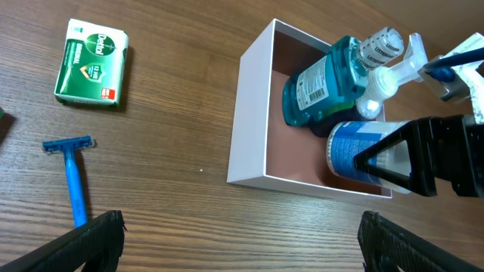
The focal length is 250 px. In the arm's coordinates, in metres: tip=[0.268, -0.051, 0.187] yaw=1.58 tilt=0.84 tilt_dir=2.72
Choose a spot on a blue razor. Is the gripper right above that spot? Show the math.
Blue razor: pixel (66, 146)
Going straight down, the gripper lands at: (162, 212)
Offset right in the picture ≈ -0.099 m
Offset up in the picture ≈ 0.060 m
Picture right, in the arm's axes = (cos(yaw), sin(yaw)) = (cos(1.58), sin(1.58)) = (-0.009, 1.000)
Picture up, in the arm's axes = (-sin(yaw), cos(yaw)) = (-1.000, -0.009)
Move = offset right · picture right + offset up · picture up = -0.099 · (-0.009, 1.000) + 0.060 · (-1.000, -0.009) = (-0.059, -0.100) m
Target = tip + move = (0.268, -0.051) + (-0.059, -0.100) = (0.209, -0.151) m
Length of the move = √((-0.059)² + (-0.100)²) = 0.116 m
Lined up (within 0.02 m)? 0.116 ≥ 0.02, so no
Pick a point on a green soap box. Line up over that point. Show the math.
Green soap box: pixel (89, 78)
Going straight down, the gripper lands at: (162, 212)
Offset right in the picture ≈ -0.090 m
Offset up in the picture ≈ 0.128 m
Picture right, in the arm's axes = (cos(yaw), sin(yaw)) = (cos(1.58), sin(1.58)) = (-0.009, 1.000)
Picture up, in the arm's axes = (-sin(yaw), cos(yaw)) = (-1.000, -0.009)
Move = offset right · picture right + offset up · picture up = -0.090 · (-0.009, 1.000) + 0.128 · (-1.000, -0.009) = (-0.127, -0.091) m
Target = tip + move = (0.268, -0.051) + (-0.127, -0.091) = (0.141, -0.142) m
Length of the move = √((-0.127)² + (-0.091)²) = 0.156 m
Lined up before the move (within 0.02 m)? 0.156 ≥ 0.02, so no
